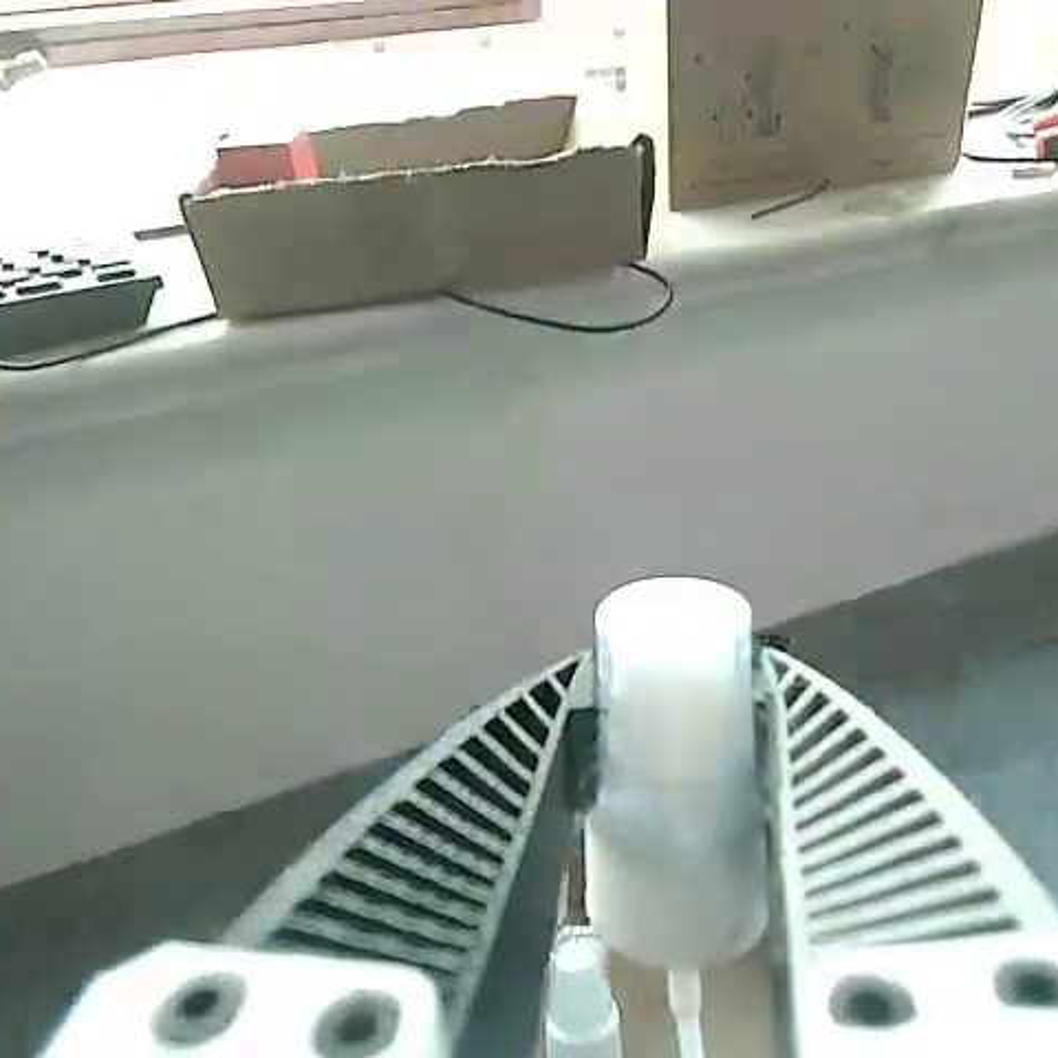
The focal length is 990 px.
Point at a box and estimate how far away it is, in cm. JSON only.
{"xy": [472, 199], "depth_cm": 40.5}
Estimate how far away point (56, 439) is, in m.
0.432
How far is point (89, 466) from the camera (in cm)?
44.5
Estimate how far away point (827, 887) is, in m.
0.092
